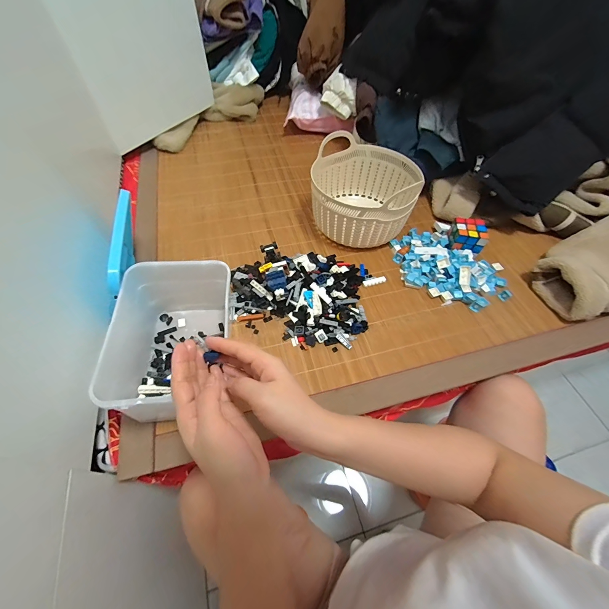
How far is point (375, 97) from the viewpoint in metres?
0.714

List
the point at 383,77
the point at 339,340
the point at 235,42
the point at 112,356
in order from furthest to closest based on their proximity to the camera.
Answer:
the point at 235,42
the point at 383,77
the point at 339,340
the point at 112,356

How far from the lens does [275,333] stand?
51.9 cm

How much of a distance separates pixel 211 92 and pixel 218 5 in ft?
0.657

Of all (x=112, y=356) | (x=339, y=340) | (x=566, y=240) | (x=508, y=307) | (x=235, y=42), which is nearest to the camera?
(x=112, y=356)

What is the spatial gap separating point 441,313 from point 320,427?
38.2cm

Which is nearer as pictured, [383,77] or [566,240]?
[566,240]

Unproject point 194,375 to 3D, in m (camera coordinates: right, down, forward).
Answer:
(-0.118, 0.077, 0.314)

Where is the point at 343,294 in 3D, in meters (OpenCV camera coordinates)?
(0.073, -0.019, 0.543)

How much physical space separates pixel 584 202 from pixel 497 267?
0.918ft

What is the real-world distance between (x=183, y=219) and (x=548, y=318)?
30.74 inches

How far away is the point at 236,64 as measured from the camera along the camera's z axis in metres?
0.907

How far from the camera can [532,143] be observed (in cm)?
59.3

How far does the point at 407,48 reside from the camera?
0.644m

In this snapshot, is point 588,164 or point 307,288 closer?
point 307,288

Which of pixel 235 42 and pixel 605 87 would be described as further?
pixel 235 42

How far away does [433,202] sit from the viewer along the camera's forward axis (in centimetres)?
72.1

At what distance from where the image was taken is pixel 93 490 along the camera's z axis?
346 millimetres

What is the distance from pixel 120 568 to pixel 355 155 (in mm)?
812

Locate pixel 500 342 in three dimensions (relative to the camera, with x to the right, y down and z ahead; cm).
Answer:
(34.9, 6.7, 52.2)

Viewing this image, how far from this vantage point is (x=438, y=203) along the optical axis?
2.322ft

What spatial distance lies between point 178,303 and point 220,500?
35.6 cm

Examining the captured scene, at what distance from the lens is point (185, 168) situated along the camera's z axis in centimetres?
79.6
